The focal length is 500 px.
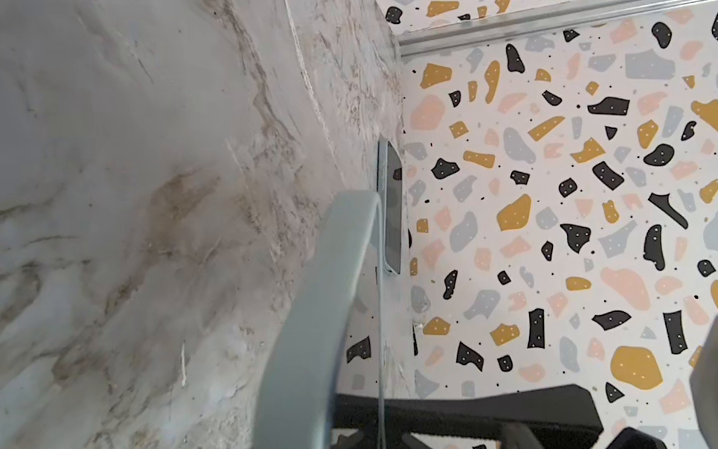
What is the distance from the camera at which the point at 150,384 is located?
0.768 ft

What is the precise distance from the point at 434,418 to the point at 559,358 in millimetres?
619

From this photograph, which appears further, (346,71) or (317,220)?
(346,71)

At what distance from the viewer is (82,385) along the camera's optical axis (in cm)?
20.1

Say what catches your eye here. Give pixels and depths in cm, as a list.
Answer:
- case (306,403): 7.4 cm

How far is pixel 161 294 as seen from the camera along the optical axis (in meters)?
0.244

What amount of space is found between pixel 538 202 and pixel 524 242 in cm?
6.0

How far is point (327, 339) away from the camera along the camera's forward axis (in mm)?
80

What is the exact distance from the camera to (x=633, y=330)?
0.696 metres

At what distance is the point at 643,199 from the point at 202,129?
2.168 feet

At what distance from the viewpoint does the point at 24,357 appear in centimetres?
18.1

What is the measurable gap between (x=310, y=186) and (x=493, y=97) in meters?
0.480

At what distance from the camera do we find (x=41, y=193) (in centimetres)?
18.8

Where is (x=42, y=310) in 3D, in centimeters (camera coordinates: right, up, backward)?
(-11.0, -2.7, -18.8)

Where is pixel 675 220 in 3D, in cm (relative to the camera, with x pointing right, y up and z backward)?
(45.7, 0.7, -69.1)

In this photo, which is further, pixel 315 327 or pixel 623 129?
pixel 623 129

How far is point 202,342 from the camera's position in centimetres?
27.1

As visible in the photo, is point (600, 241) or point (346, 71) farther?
point (600, 241)
